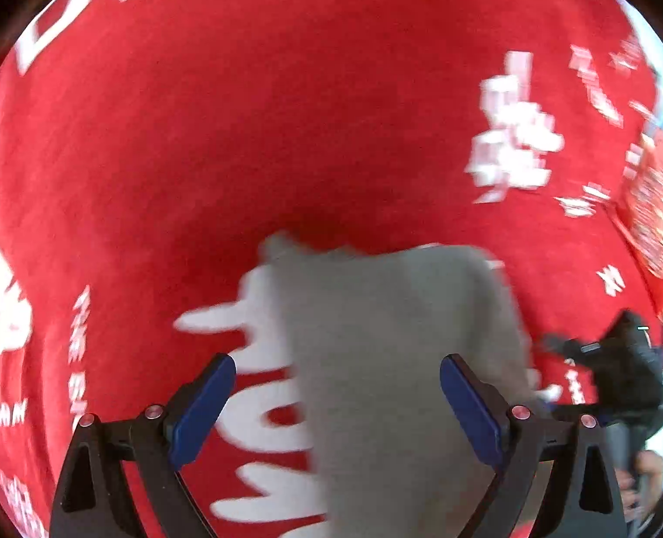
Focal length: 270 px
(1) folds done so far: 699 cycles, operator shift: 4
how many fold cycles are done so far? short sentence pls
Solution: 699 fold cycles are done so far.
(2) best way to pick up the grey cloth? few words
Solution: Pinch a raised fold, lift gently
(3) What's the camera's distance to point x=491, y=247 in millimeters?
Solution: approximately 315 mm
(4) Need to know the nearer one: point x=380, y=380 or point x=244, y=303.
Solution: point x=380, y=380
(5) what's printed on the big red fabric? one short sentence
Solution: It has white lettering and white snowflake-like shapes on it.
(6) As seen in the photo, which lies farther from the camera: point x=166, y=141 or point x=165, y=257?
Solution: point x=165, y=257
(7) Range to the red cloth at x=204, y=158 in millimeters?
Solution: approximately 168 mm
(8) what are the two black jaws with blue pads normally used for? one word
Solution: Gripping
